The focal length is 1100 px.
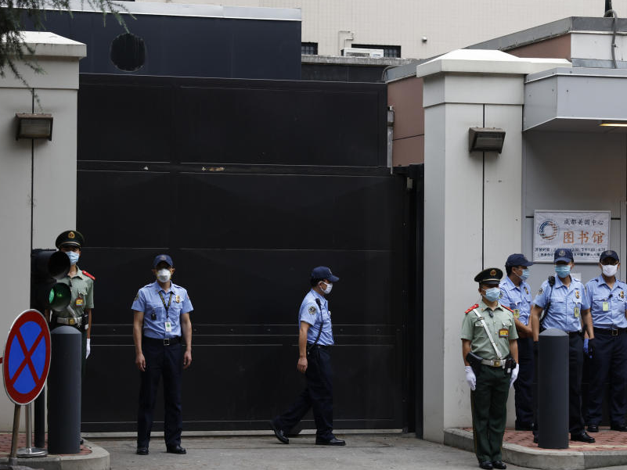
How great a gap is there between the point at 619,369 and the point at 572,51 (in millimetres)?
3665

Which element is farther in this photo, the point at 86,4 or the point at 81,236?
the point at 86,4

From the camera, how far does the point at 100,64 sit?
15.8 metres

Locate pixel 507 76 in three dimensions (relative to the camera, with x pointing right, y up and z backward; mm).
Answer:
(2167, 1774, -12208)

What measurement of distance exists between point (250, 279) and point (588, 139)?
13.6 ft

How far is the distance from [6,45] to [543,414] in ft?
19.9

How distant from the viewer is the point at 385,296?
41.0ft

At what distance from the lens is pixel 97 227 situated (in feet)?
39.2

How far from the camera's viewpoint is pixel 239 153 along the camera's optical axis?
12.3m

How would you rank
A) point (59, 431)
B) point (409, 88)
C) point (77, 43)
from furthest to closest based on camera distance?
point (409, 88) > point (77, 43) > point (59, 431)

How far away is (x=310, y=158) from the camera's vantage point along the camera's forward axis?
40.8 feet

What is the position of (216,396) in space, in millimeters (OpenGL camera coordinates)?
(-1071, -1788, -12109)

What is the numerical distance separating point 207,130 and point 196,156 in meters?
0.32

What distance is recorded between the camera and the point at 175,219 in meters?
12.1

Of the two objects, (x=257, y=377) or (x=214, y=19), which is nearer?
(x=257, y=377)

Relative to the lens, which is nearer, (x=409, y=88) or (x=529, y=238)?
(x=529, y=238)

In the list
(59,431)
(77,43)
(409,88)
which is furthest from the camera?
(409,88)

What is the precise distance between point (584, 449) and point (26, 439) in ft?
16.8

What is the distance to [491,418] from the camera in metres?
10.2

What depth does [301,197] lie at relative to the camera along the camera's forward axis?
12.4 metres

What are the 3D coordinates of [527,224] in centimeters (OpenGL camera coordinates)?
(241, 11, -1232)

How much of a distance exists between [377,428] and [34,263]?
466cm

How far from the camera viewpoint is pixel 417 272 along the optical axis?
1250cm
